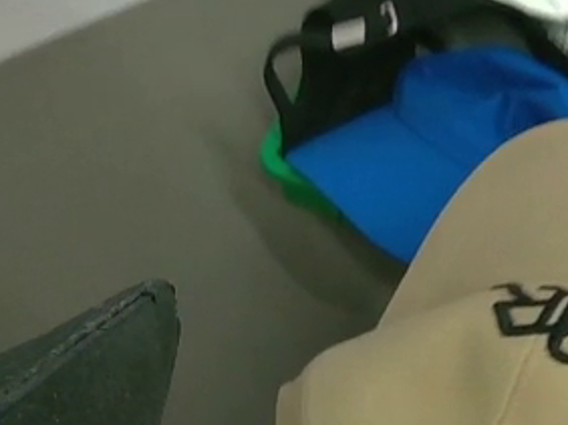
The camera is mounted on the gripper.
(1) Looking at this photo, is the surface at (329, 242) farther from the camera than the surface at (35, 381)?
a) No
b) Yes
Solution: b
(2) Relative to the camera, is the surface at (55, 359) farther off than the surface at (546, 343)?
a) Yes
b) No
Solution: b
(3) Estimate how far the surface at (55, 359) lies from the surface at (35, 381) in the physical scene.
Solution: 0.7 centimeters
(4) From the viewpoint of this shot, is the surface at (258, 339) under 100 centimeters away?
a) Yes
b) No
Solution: a
